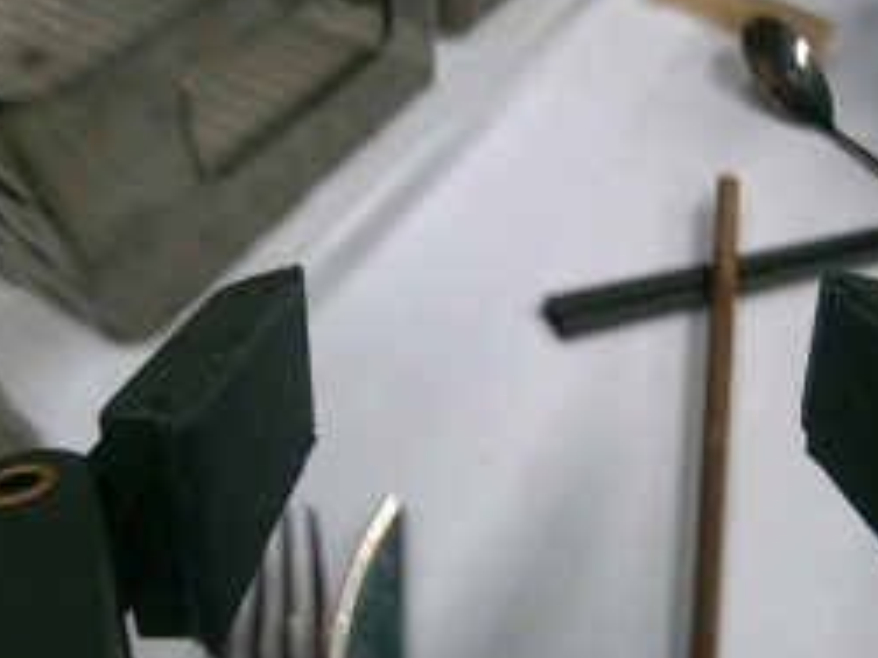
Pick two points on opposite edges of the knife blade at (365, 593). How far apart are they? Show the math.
Physical size ≈ 1.1 cm
Endpoints: (344, 593), (400, 593)
Apparent size = 400 − 344 = 56 px
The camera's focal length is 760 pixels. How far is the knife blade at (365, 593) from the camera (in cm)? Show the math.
Distance from the camera = focal length × physical size ÷ apparent size = 760 × 1.1 ÷ 56 = 14.9 cm
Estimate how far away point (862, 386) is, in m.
0.086
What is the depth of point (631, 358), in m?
0.204
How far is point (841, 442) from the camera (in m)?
0.091
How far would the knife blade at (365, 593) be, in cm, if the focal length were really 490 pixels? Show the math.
Distance from the camera = focal length × physical size ÷ apparent size = 490 × 1.1 ÷ 56 = 9.6 cm
